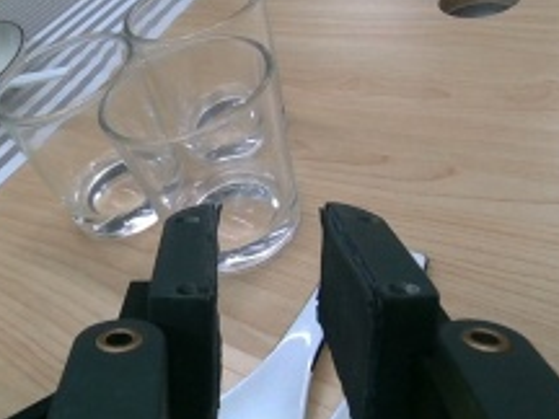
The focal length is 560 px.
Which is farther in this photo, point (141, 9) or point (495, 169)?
point (141, 9)

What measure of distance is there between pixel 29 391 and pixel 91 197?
9.8 cm

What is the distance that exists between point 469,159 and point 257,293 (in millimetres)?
122

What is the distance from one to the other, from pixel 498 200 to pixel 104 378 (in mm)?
231

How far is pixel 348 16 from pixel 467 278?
238mm

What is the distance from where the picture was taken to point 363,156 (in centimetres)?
29.8

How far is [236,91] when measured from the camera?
26.3 centimetres

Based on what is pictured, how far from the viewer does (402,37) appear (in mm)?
371

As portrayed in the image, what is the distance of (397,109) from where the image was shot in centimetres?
32.0

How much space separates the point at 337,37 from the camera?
389mm

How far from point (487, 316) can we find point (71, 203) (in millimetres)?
204

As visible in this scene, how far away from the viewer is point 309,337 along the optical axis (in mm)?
214

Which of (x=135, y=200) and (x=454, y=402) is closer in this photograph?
(x=454, y=402)

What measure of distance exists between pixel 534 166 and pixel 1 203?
30.0cm

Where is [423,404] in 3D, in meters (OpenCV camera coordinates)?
(0.019, 0.027, 0.078)

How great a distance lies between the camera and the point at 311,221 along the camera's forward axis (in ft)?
0.90

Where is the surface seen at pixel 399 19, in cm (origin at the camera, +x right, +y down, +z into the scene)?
(7.9, -12.7, 38.7)

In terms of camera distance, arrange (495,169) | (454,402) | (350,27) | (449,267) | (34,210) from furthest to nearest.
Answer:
1. (350,27)
2. (34,210)
3. (495,169)
4. (449,267)
5. (454,402)

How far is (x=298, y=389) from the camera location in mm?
202

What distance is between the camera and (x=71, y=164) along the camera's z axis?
259 mm

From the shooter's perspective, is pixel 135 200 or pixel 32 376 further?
pixel 135 200

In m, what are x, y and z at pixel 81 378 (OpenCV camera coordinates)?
(-0.022, 0.019, 0.060)

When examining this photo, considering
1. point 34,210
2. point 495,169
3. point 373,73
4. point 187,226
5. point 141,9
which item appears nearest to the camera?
point 187,226
